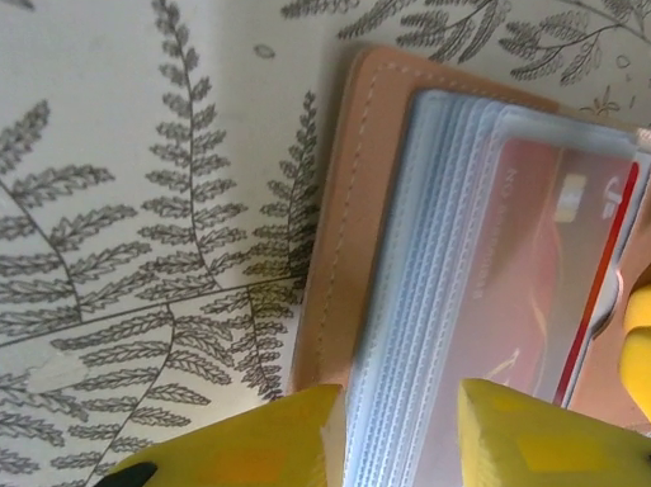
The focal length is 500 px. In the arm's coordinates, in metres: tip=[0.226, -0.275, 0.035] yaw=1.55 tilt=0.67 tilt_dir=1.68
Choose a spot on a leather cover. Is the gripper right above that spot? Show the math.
Leather cover: at (344, 212)
Going straight down, the gripper lands at: (383, 389)
Offset right in the image ≈ -0.004 m
Offset up in the image ≈ 0.037 m
Image right, in the arm's axes = (cos(yaw), sin(yaw)) = (cos(1.55), sin(1.55)) = (0.021, 1.000)
Image up, in the arm's axes = (-sin(yaw), cos(yaw)) = (-1.000, 0.021)
Move = offset right × image right + offset up × image up = -0.004 × (0.021, 1.000) + 0.037 × (-1.000, 0.021) = (-0.037, -0.003) m
Goal = tip + move = (0.226, -0.275) + (-0.037, -0.003) = (0.189, -0.278) m
Distance to move = √((-0.037)² + (-0.003)²) = 0.037 m
Lined up (within 0.02 m)? 0.037 ≥ 0.02, so no
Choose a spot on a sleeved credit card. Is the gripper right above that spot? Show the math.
Sleeved credit card: at (541, 250)
Going straight down, the gripper lands at: (383, 389)
Offset right in the image ≈ 0.041 m
Offset up in the image ≈ 0.021 m
Image right, in the arm's axes = (cos(yaw), sin(yaw)) = (cos(1.55), sin(1.55)) = (0.021, 1.000)
Image up, in the arm's axes = (-sin(yaw), cos(yaw)) = (-1.000, 0.021)
Move = offset right × image right + offset up × image up = 0.041 × (0.021, 1.000) + 0.021 × (-1.000, 0.021) = (-0.020, 0.041) m
Goal = tip + move = (0.226, -0.275) + (-0.020, 0.041) = (0.206, -0.234) m
Distance to move = √((-0.020)² + 0.041²) = 0.046 m
Lined up (within 0.02 m)? 0.046 ≥ 0.02, so no
